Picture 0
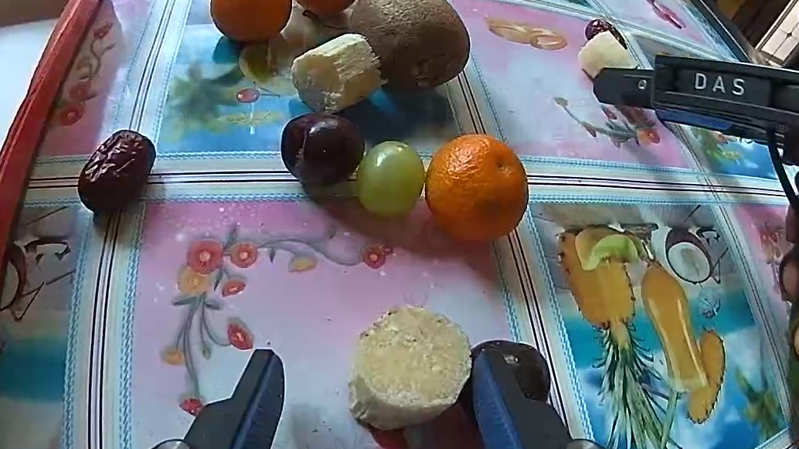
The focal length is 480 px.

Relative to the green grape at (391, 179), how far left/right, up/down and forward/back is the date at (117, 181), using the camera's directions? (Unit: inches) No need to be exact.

left by 4 inches, then down by 0 inches, then back by 1 inch

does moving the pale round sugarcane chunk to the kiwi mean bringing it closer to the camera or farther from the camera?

farther

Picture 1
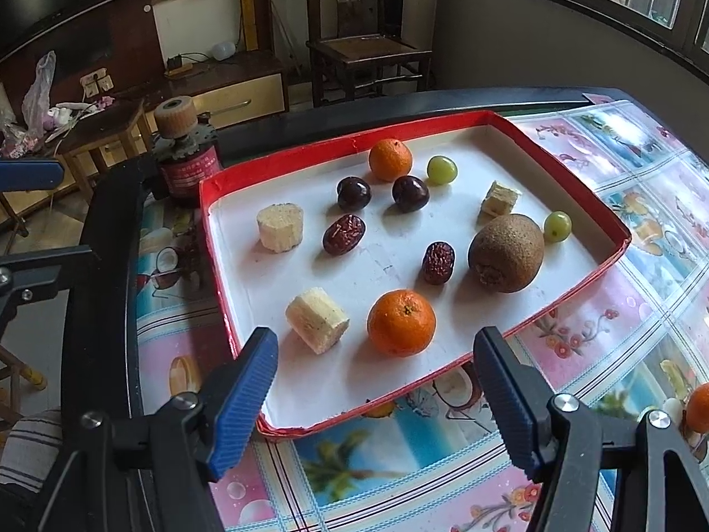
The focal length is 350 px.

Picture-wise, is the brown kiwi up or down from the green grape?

down

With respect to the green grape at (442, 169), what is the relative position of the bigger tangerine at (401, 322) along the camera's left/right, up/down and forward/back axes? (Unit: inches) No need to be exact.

left by 2 inches, then down by 4 inches, then back by 4 inches

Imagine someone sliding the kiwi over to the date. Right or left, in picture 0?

left

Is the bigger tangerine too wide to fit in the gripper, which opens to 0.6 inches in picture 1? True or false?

true

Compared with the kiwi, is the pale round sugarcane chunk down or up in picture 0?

down

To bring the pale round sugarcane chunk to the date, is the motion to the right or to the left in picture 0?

left

